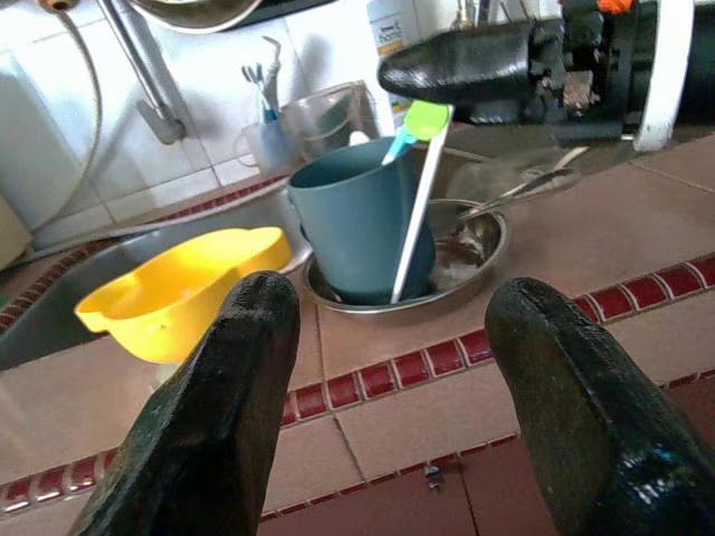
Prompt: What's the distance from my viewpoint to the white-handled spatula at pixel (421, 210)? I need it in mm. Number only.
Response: 259

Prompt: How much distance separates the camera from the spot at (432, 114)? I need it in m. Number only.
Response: 0.239

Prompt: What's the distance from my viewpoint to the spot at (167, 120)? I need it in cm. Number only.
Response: 65.0

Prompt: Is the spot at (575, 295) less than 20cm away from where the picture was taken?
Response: Nope

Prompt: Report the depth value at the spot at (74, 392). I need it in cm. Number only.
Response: 33.1

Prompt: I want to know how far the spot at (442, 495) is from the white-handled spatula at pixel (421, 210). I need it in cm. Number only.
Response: 27.1

